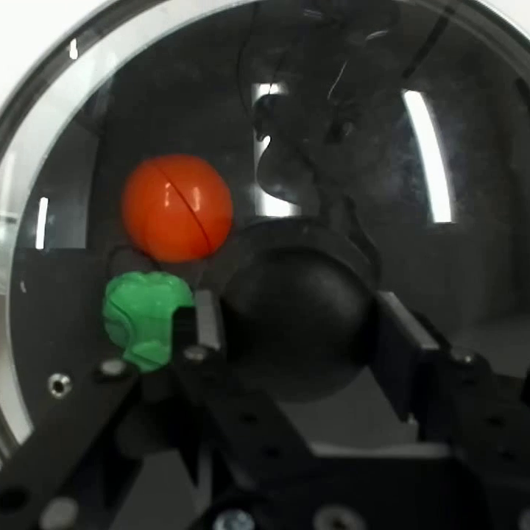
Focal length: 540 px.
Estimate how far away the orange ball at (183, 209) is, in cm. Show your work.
Physical span ≈ 4.4 cm
Endpoints: (121, 209), (232, 209)
Span in the image = 232 − 121 = 111 px
Distance from the camera = focal length × physical span ÷ span in the image = 540 × 4.4 ÷ 111 = 21.4 cm
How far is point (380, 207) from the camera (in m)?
0.21
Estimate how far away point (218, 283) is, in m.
0.16
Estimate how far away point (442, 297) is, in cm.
20.6
